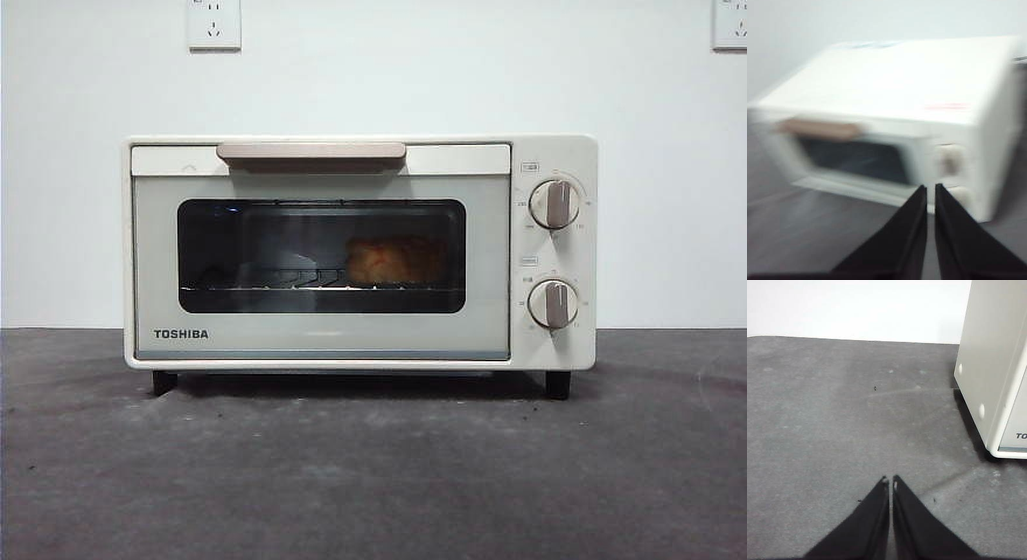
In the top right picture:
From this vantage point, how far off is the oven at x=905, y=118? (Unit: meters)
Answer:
0.326
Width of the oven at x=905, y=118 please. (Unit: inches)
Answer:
10.7
